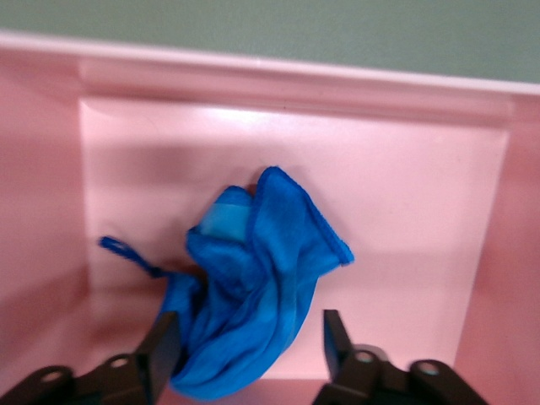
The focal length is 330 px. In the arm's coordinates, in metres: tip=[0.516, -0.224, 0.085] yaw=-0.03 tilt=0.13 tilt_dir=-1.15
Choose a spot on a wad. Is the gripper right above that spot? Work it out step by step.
Wad: at (262, 270)
Spot straight below the gripper: (249, 272)
Offset right in the picture ~ 0.008 m
Offset up in the picture ~ 0.001 m
Picture right, in the arm's axes = (cos(yaw), sin(yaw)) = (cos(-0.03), sin(-0.03)) = (1.000, -0.030)
Picture up, in the arm's axes = (-sin(yaw), cos(yaw)) = (0.030, 1.000)
Move = offset right * picture right + offset up * picture up = 0.008 * (1.000, -0.030) + 0.001 * (0.030, 1.000) = (0.008, 0.001) m
Goal = tip + move = (0.516, -0.224) + (0.008, 0.001) = (0.524, -0.223) m
Distance to move = sqrt(0.008**2 + 0.001**2) = 0.008 m
Lined up (within 0.02 m)? 0.008 < 0.02, so yes
